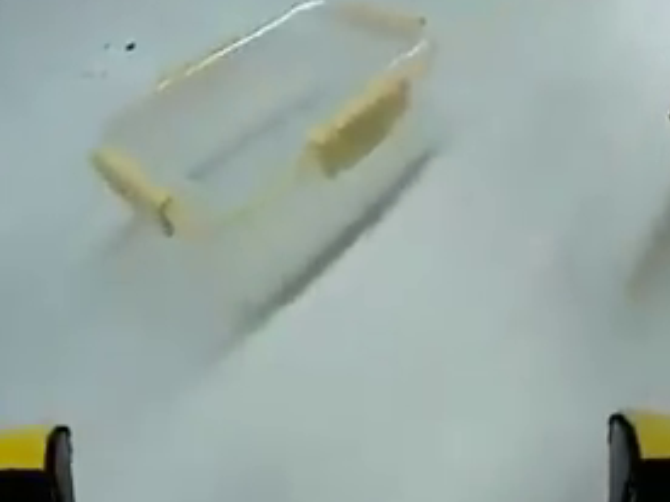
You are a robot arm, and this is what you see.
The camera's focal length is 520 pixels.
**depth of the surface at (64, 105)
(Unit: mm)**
About 404 mm.

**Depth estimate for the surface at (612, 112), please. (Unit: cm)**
Close to 30.5 cm.

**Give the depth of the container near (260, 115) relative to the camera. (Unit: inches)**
That's 13.6 in.

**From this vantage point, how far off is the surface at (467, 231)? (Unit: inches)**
About 10.2 in from the camera.

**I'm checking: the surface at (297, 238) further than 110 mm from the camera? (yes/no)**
yes

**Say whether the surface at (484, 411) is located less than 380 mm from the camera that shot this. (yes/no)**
yes

